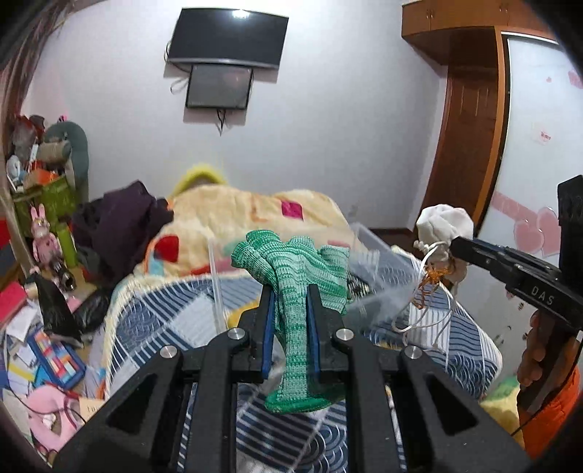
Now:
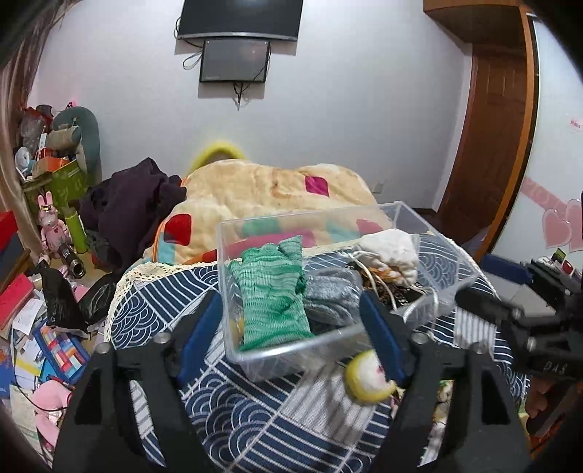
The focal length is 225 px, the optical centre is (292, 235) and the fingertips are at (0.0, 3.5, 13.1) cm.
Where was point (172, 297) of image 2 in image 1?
[170, 303]
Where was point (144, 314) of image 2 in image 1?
[147, 317]
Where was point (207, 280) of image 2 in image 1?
[199, 290]
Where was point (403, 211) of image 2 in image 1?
[361, 232]
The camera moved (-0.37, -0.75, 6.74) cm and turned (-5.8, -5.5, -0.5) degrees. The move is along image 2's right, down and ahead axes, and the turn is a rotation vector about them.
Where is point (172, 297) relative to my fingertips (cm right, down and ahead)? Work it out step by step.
In image 1: (170, 303)
Lens distortion: too large to triangulate
Depth ~ 23.8 cm
Right of the camera ~ -14.6 cm
Down from the camera ~ 7.5 cm
Offset = (right, down, depth) - fingertips = (-14.6, 7.5, 23.8) - (0.0, 3.5, 13.1) = (-14.6, 4.0, 10.7) cm
Between the fingers? no
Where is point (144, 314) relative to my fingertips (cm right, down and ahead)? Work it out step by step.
In image 1: (147, 317)
Lens distortion: too large to triangulate
Depth ~ 21.2 cm
Right of the camera ~ -17.5 cm
Down from the camera ~ 9.3 cm
Offset = (right, down, depth) - fingertips = (-17.5, 9.3, 21.2) - (0.0, 3.5, 13.1) = (-17.5, 5.8, 8.1) cm
Between the fingers? no
